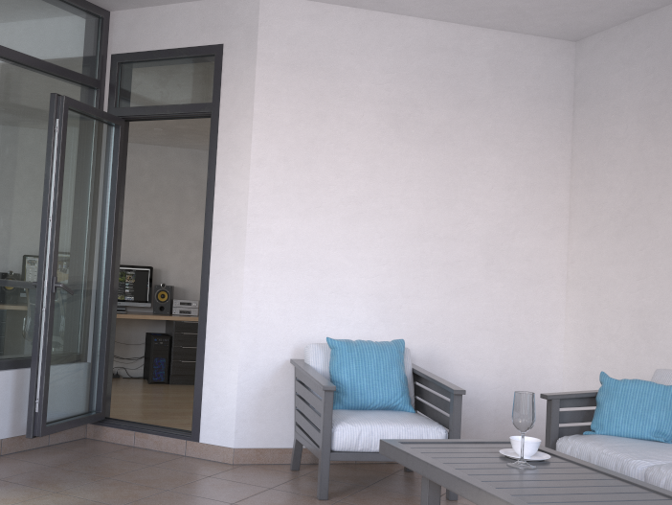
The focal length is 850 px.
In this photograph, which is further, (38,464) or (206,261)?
(206,261)

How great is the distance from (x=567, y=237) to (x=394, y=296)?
136cm

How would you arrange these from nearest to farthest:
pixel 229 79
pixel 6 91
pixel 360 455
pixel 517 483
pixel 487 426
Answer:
pixel 517 483, pixel 360 455, pixel 6 91, pixel 229 79, pixel 487 426

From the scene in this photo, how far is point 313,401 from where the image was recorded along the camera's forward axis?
469cm

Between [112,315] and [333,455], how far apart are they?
2052 millimetres

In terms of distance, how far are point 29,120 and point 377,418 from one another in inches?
108

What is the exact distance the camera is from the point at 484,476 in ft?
10.3

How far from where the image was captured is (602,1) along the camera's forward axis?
517 cm

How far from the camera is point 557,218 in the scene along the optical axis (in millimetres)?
5957

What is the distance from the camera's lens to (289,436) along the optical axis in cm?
526

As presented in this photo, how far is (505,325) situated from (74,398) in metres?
2.86

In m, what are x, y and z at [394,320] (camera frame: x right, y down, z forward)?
(0.38, 0.44, 5.52)

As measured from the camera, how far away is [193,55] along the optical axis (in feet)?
17.7

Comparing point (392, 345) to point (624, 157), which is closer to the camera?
point (392, 345)

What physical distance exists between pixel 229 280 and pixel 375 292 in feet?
3.12

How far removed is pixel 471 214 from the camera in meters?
5.73

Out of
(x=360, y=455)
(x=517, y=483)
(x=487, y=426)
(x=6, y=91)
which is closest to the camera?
(x=517, y=483)

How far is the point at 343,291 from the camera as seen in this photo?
17.7 ft

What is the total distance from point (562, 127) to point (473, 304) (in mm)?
1397

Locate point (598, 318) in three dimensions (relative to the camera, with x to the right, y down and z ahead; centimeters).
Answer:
(169, 43, 564)

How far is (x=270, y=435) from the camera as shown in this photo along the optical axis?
522cm

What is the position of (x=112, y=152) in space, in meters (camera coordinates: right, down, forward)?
(-1.49, -0.66, 5.56)

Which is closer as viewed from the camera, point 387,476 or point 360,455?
point 360,455
